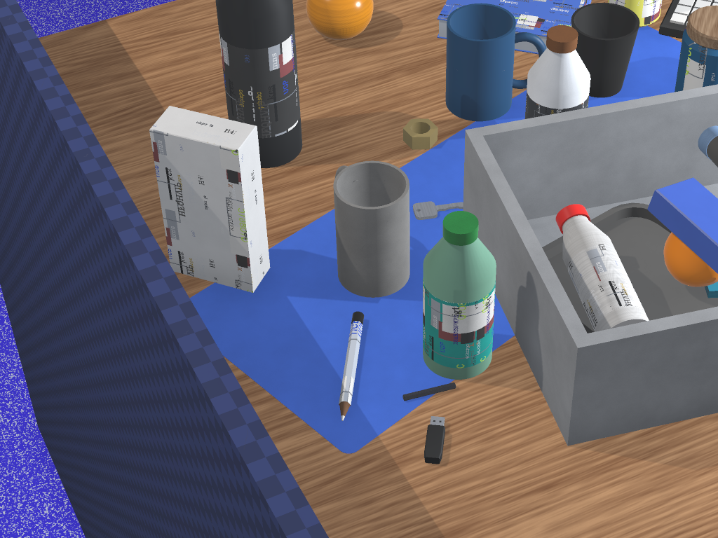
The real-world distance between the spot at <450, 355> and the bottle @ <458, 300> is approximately 0.07 m.
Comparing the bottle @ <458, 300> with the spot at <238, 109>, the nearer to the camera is the bottle @ <458, 300>.
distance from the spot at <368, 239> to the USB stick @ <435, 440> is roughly 0.21 m
